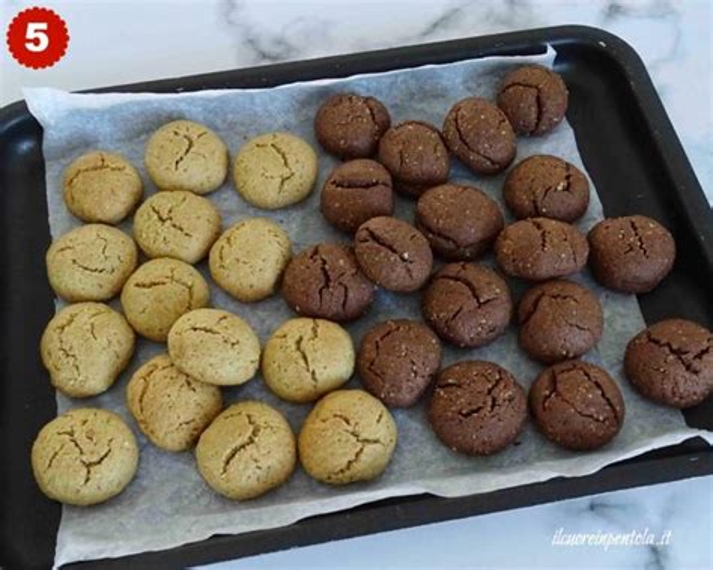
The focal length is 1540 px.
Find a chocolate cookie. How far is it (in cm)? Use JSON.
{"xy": [477, 408], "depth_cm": 72.9}
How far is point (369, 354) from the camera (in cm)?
75.2
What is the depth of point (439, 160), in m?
0.812
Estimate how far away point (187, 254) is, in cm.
79.4
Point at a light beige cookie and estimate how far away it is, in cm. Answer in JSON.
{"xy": [84, 456], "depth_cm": 72.2}
